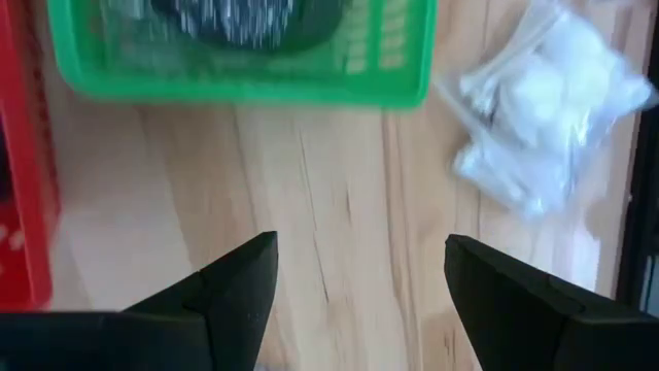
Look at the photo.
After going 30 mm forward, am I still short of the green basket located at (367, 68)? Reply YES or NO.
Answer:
YES
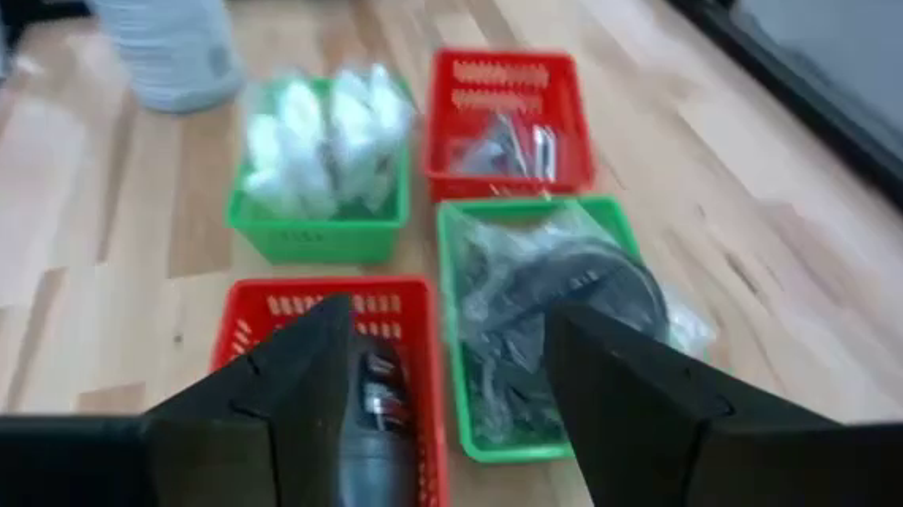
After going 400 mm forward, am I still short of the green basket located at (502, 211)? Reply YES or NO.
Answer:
NO
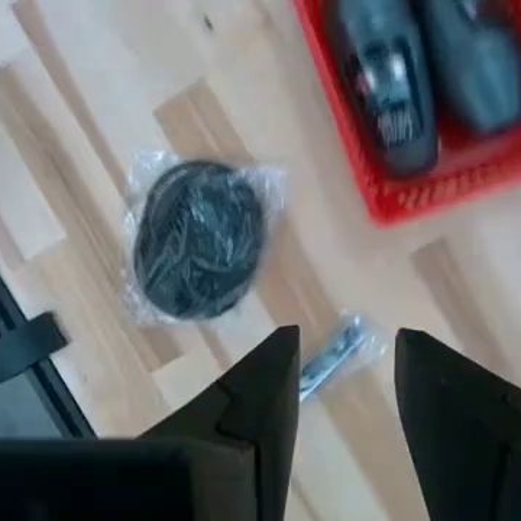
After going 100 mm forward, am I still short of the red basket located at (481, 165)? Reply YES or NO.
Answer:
YES
